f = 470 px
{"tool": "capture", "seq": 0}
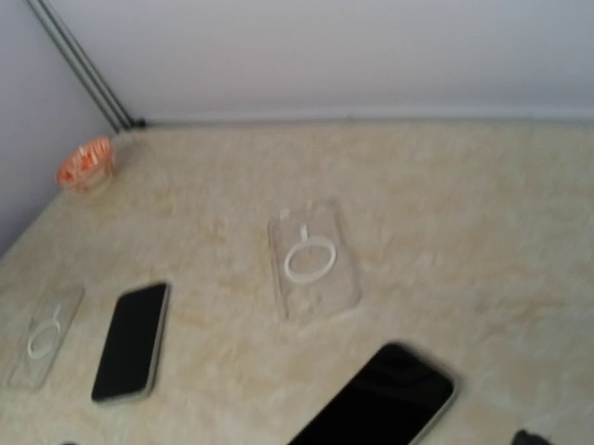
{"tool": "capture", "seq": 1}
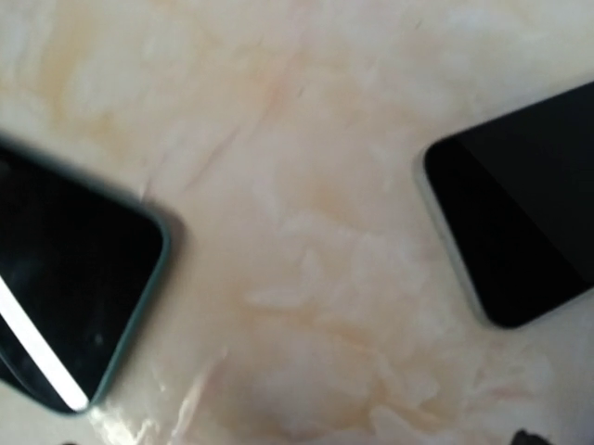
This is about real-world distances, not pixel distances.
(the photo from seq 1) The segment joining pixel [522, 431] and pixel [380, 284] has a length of 0.075 m.
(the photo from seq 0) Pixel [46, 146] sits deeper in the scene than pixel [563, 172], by 0.429 m.
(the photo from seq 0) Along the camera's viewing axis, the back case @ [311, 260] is 0.469 m out.
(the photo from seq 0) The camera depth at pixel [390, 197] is 0.490 m.
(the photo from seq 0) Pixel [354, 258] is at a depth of 0.450 m.
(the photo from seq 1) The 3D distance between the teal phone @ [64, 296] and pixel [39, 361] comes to 0.022 m.
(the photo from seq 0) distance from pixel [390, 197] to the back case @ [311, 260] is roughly 0.107 m
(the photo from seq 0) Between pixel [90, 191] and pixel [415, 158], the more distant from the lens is pixel [90, 191].
